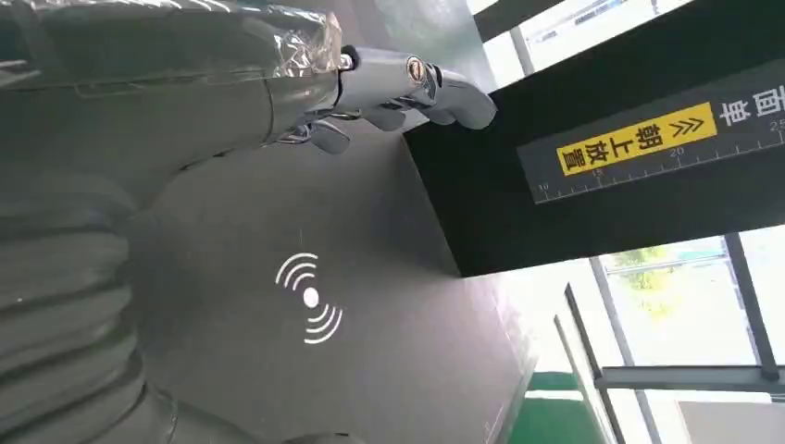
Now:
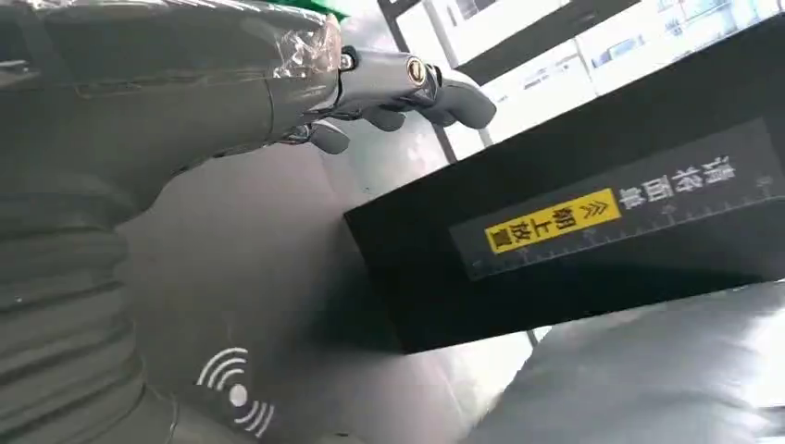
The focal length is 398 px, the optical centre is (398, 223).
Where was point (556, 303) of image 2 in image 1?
[629, 229]
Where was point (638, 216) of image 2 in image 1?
[739, 134]
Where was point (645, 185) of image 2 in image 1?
[755, 97]
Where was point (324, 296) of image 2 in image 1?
[385, 213]
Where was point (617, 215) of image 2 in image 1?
[714, 132]
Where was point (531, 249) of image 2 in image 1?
[607, 171]
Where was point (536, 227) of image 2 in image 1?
[615, 146]
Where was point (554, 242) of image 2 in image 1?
[634, 163]
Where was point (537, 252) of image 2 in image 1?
[613, 175]
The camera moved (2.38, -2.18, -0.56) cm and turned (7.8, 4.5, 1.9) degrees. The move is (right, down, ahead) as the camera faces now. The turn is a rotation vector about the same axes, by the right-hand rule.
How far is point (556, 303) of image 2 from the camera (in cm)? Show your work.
Match in image 1: (629, 229)
Lens distortion: small
With the camera's turn undone = (629, 229) rotated by (-7.8, -4.5, -1.9) degrees = (592, 275)
Shift in x = 592 − 556 = 36 px
Pixels from centre = 592 − 398 = 194 px
Depth = (focal length × move right − pixels from centre × move ahead) ÷ shift = (398 × 2.38 − 194 × (-0.56)) ÷ 36 = (947.24 − (-108.64)) ÷ 36 = 1055.88 ÷ 36 = 29.3 cm
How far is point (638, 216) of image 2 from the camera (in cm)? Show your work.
Match in image 1: (739, 134)
Lens distortion: small
With the camera's turn undone = (739, 134) rotated by (-7.8, -4.5, -1.9) degrees = (680, 183)
Shift in x = 680 − 638 = 42 px
Pixels from centre = 680 − 398 = 282 px
Depth = (focal length × move right − pixels from centre × move ahead) ÷ shift = (398 × 2.38 − 282 × (-0.56)) ÷ 42 = (947.24 − (-157.92)) ÷ 42 = 1105.16 ÷ 42 = 26.3 cm
